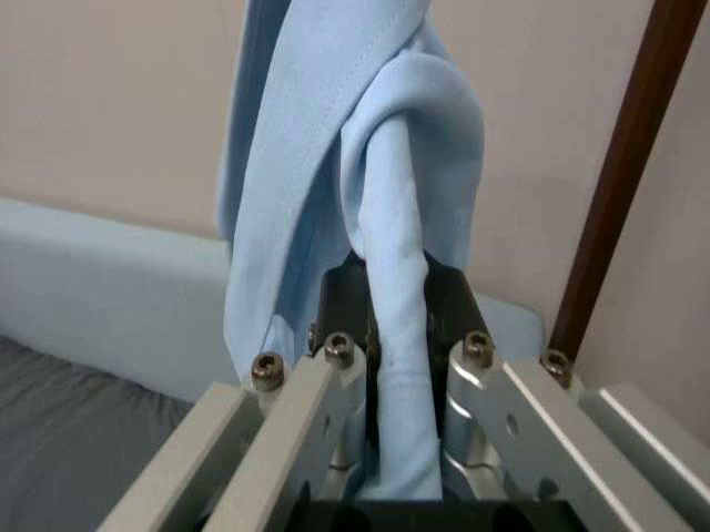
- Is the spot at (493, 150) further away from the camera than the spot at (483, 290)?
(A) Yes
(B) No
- B
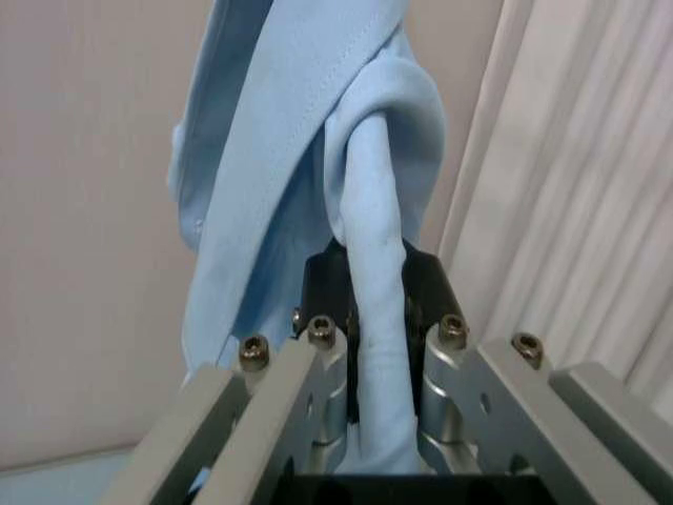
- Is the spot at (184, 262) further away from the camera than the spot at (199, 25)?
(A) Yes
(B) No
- A
